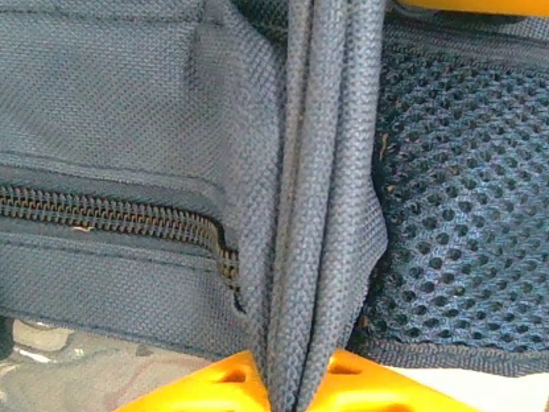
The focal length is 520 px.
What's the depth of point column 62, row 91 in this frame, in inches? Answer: Around 4.7 inches
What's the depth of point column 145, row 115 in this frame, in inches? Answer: Around 4.6 inches
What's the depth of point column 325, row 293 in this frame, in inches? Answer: Around 3.0 inches
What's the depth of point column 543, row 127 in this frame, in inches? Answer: Around 4.7 inches
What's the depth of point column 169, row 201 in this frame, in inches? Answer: Around 5.1 inches
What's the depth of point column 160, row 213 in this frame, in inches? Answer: Around 5.1 inches
